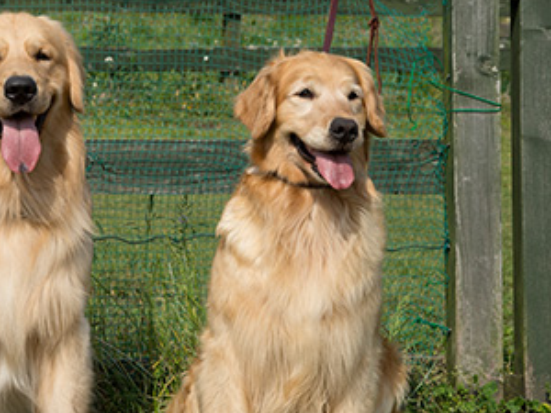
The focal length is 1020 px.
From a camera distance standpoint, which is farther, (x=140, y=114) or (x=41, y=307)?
(x=140, y=114)

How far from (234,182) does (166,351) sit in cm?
83

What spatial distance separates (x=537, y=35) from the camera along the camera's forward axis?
13.3 feet

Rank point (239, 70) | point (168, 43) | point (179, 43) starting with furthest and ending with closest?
point (168, 43), point (179, 43), point (239, 70)

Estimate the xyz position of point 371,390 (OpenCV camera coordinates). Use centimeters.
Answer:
(32, 62, 356)

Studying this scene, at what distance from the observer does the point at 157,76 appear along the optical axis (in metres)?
7.33

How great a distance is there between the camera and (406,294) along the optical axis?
16.4ft

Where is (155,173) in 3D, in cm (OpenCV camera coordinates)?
(-53, -15, 447)

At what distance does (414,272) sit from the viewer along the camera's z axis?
19.6 ft

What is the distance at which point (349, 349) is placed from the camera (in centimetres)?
347

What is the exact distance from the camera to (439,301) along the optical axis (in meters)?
4.77

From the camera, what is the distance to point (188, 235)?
4.66m

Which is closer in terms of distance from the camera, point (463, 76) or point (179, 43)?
point (463, 76)

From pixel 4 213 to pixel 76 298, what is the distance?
38cm

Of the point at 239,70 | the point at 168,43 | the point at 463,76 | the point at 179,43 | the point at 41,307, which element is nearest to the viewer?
the point at 41,307

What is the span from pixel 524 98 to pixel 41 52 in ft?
6.18

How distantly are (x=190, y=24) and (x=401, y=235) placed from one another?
2630mm

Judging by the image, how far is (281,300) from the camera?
135 inches

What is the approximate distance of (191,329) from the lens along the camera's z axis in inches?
168

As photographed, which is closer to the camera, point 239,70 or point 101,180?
point 101,180

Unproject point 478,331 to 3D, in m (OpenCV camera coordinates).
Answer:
(0.80, 0.49, 4.19)

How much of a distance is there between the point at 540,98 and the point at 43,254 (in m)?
2.02

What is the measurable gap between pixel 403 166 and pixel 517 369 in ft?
3.10
